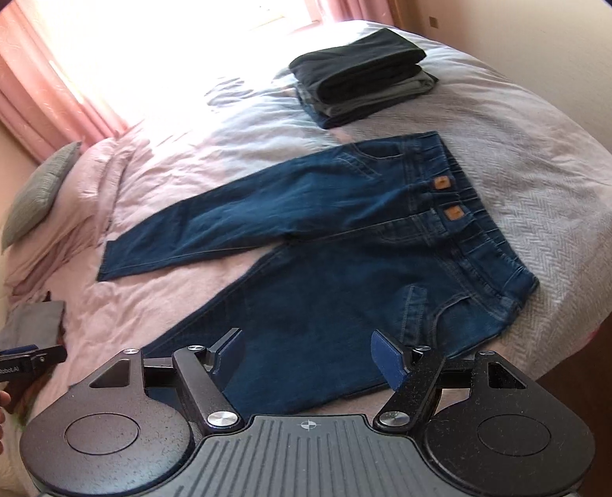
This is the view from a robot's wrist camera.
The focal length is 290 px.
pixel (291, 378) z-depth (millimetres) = 368
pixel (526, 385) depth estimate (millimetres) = 58
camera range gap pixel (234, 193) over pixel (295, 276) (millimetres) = 181
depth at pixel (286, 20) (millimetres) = 1828
